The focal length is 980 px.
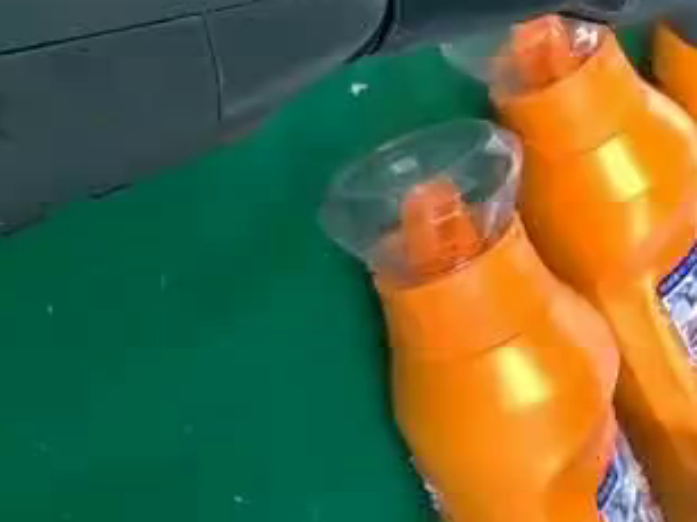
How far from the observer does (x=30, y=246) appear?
0.236 m

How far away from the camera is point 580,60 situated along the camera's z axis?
0.309 metres

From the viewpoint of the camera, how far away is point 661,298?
0.334 m

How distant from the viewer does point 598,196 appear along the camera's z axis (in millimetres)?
319

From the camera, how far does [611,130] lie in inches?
12.34

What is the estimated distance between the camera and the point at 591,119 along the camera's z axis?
1.021ft

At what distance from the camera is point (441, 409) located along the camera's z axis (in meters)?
0.290

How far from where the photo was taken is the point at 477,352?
0.926 ft

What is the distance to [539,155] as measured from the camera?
321mm
